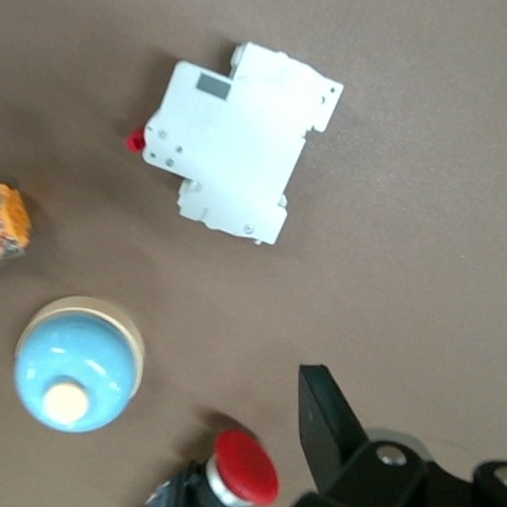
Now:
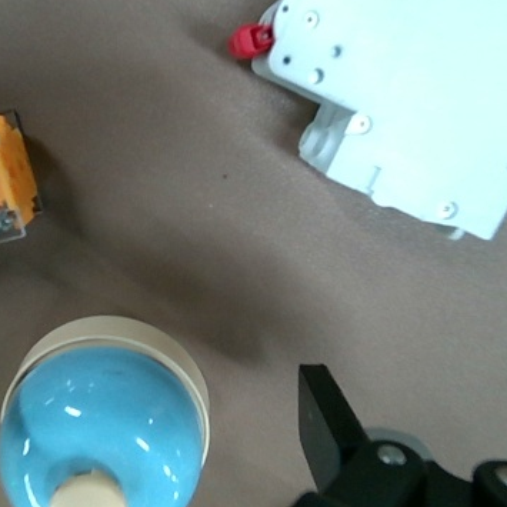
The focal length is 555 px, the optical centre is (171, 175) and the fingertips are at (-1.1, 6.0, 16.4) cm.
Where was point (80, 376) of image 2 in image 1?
[61, 330]
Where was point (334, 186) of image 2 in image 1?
[185, 219]
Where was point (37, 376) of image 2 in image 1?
[36, 331]
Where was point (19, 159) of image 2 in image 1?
[17, 208]
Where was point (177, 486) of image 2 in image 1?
[120, 392]
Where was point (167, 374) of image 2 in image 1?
[112, 329]
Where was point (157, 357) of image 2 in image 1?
[107, 319]
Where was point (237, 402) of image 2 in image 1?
[159, 345]
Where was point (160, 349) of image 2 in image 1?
[108, 314]
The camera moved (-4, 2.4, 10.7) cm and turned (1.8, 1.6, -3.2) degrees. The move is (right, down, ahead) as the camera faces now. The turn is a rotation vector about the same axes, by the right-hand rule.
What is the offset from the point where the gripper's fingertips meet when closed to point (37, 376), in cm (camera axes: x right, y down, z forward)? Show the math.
Match in image 1: (36, 331)
Lens distortion: small
Corrected for the turn = (36, 331) rotated by (-1.8, -1.6, 3.2) degrees = (9, 343)
Parallax in y = 343 - 376 = -33 px
Pixels from centre = 343 - 175 = 168 px
Depth = (focal length * move down - pixels from centre * move ahead) / parallax = (555 * 2.4 - 168 * 10.7) / (-33) = (1332 - 1797.6) / (-33) = -465.6 / (-33) = 14.1 cm
Right of the camera = (x - centre x) * depth / focal length = (37 - 171) * 14.1 / 555 = -3.4 cm
Down from the camera = (y - centre y) * depth / focal length = (376 - 175) * 14.1 / 555 = 5.1 cm
From the fingertips = (right, down, depth) - fingertips = (-3.4, 5.1, 14.1) - (-1.1, 6.0, 16.4) = (-2.3, -0.9, -2.3) cm
Between the fingers? maybe
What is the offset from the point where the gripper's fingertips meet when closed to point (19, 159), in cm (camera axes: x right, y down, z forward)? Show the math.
Match in image 1: (17, 208)
Lens distortion: small
Corrected for the turn = (17, 208) rotated by (-1.8, -1.6, 3.2) degrees = (-2, 217)
Parallax in y = 217 - 159 = 58 px
Pixels from centre = 217 - 175 = 42 px
Depth = (focal length * move down - pixels from centre * move ahead) / parallax = (555 * 2.4 - 42 * 10.7) / 58 = (1332 - 449.4) / 58 = 882.6 / 58 = 15.2 cm
Right of the camera = (x - centre x) * depth / focal length = (19 - 171) * 15.2 / 555 = -4.2 cm
Down from the camera = (y - centre y) * depth / focal length = (159 - 175) * 15.2 / 555 = -0.4 cm
From the fingertips = (right, down, depth) - fingertips = (-4.2, -0.4, 15.2) - (-1.1, 6.0, 16.4) = (-3.1, -6.4, -1.2) cm
Between the fingers? no
